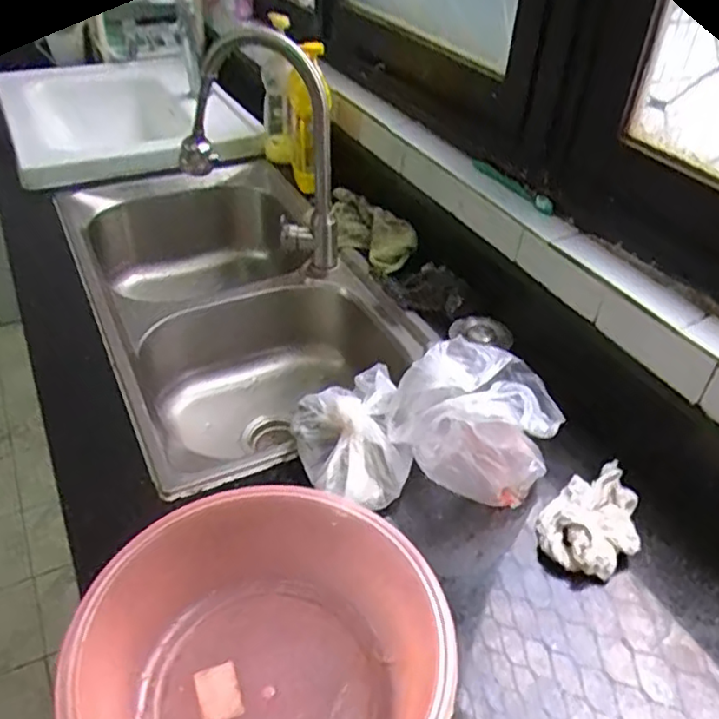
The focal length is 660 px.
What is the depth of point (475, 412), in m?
0.640
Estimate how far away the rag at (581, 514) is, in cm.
66.6
